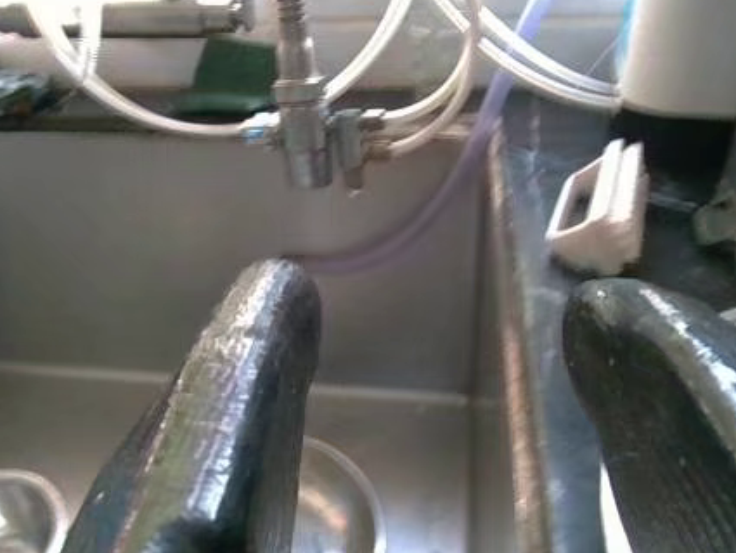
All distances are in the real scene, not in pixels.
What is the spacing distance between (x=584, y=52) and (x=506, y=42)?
0.232ft

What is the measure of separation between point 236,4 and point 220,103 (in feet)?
0.21

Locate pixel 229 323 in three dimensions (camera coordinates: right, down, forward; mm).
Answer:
(-15, 5, 76)

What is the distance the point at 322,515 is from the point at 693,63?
33.6cm

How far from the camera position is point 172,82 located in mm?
494

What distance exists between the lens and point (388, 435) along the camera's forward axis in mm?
518

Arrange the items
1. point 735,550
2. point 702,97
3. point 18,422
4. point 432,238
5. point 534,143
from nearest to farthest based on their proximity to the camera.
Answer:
point 735,550 < point 702,97 < point 534,143 < point 432,238 < point 18,422

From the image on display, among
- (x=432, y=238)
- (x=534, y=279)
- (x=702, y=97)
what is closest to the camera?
(x=534, y=279)

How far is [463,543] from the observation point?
1.451ft

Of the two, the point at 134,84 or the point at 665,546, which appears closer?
the point at 665,546

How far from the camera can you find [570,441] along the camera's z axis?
19.9 centimetres

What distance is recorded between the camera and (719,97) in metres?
0.33

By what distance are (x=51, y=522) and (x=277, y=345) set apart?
442mm

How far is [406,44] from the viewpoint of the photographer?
17.47 inches

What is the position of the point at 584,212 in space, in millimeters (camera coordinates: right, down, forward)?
(95, -28, 304)

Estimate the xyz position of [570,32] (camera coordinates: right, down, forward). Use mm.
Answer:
(124, -150, 425)

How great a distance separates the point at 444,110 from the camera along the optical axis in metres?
0.35

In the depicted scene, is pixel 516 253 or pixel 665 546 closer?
pixel 665 546

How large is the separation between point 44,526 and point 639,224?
403 millimetres

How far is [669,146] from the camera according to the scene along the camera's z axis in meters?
0.35

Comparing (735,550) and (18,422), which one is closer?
(735,550)

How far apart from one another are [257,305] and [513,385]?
164 mm

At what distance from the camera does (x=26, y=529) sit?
448mm
